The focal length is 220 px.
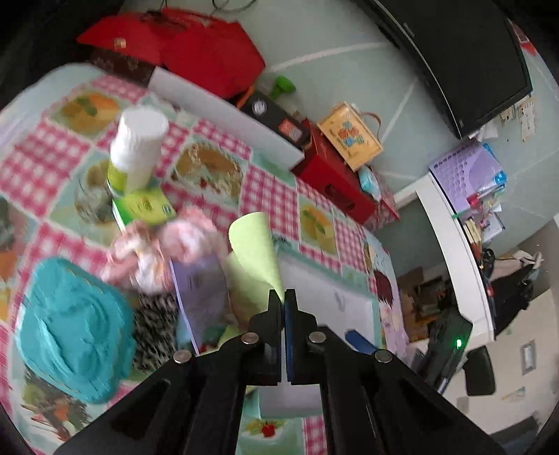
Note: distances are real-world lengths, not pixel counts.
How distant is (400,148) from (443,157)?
23.2 cm

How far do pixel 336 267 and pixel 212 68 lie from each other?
0.477m

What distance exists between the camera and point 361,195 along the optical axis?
0.649m

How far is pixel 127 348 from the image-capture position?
3.70 inches

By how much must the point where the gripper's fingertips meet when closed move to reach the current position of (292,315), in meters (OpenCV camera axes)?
(0.007, 0.000, -0.033)

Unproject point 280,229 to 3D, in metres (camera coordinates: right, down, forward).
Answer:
(0.004, -0.019, 0.361)

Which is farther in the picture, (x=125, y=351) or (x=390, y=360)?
(x=125, y=351)

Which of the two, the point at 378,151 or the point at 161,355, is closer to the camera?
the point at 161,355

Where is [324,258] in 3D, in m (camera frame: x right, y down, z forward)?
(0.089, 0.033, 0.409)

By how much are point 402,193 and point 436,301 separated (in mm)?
1512

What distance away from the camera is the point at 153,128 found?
0.150 meters

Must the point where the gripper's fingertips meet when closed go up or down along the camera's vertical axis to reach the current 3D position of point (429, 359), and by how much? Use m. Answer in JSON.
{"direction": "down", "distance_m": 0.066}

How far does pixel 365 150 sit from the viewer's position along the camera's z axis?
0.596 m

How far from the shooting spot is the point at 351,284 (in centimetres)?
38.8

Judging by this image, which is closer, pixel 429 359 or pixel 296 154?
pixel 429 359

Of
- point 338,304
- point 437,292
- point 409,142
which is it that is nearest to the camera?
point 338,304

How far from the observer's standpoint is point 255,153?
1.328ft

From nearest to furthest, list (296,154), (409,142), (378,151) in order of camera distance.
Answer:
(296,154), (378,151), (409,142)

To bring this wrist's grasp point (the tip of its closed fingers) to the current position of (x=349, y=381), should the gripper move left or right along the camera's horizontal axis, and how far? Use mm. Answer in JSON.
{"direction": "right", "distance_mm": 22}

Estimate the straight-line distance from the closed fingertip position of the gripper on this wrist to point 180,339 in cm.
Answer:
9.9

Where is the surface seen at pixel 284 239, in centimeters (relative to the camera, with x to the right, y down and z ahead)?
(1.0, -0.1, 35.5)

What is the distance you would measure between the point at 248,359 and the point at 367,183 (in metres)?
0.708

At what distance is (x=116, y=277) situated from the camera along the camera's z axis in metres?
0.133

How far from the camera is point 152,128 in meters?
0.149

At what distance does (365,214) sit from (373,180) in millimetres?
124

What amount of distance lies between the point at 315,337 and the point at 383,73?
809 mm

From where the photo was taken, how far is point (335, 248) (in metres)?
0.456
